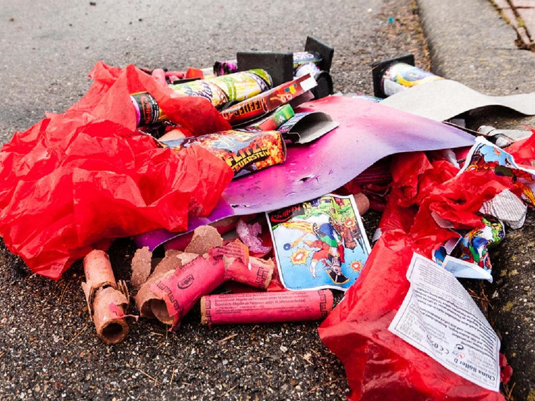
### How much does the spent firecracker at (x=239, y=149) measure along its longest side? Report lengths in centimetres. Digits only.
11.6

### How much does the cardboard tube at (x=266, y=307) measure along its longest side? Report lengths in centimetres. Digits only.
9.7

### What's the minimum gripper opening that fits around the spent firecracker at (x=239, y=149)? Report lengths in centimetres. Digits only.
4.2

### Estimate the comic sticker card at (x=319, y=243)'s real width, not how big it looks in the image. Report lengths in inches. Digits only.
3.0

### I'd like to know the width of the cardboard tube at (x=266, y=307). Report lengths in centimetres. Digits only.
2.1

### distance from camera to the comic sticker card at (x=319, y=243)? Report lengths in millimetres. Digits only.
465

